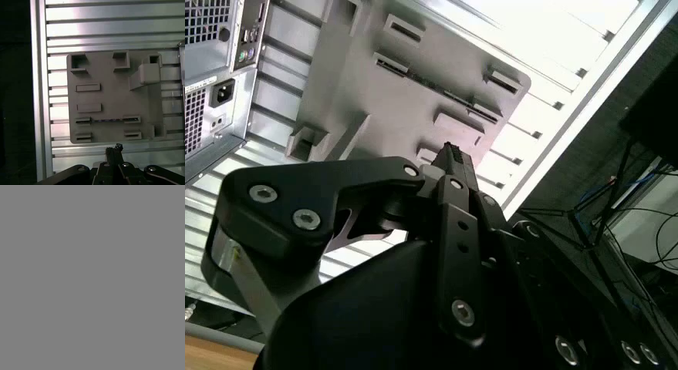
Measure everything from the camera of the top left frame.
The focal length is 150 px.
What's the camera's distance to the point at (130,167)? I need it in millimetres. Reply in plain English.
109 mm or so.

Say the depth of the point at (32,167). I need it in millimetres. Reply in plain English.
1184 mm or so.

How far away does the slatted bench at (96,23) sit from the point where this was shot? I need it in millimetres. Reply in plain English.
382 mm from the camera.

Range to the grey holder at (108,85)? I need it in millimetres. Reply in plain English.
Approximately 354 mm.

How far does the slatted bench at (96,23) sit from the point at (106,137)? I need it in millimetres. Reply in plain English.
Roughly 280 mm in a straight line.

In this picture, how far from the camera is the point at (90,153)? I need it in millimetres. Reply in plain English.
Looks like 361 mm.

